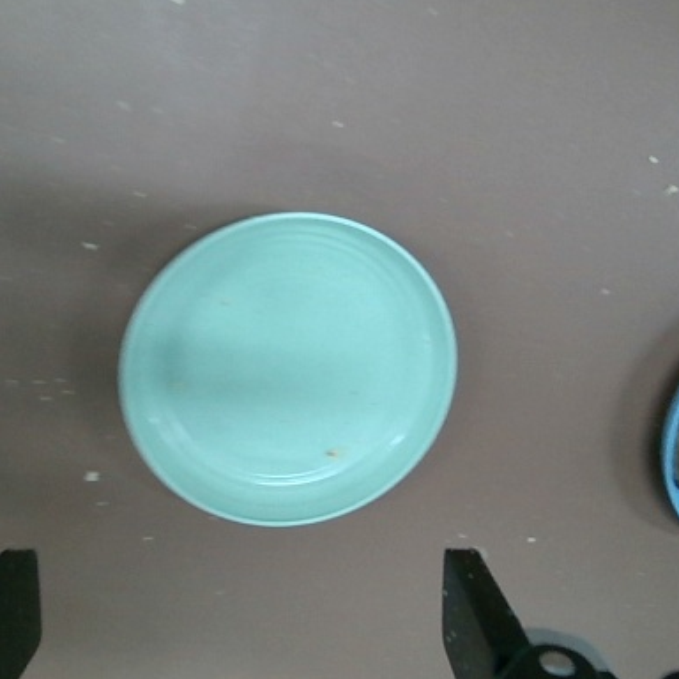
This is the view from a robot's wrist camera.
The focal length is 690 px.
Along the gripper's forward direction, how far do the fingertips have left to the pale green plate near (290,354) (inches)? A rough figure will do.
About 10 inches
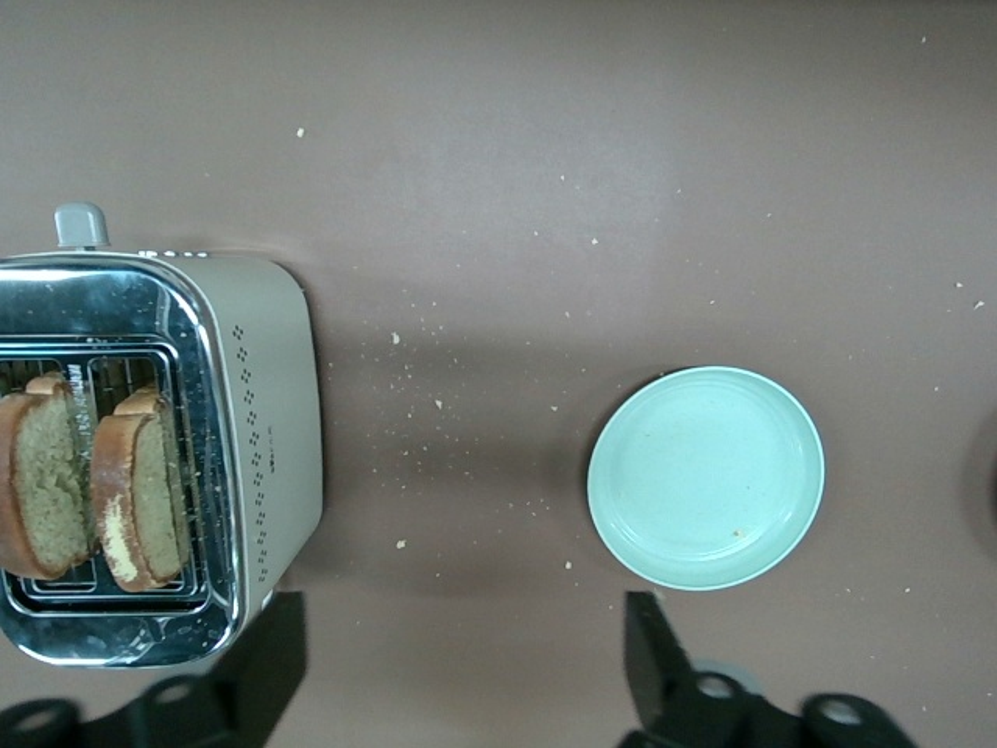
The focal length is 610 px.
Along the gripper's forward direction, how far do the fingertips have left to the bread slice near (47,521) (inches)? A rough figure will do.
About 6 inches
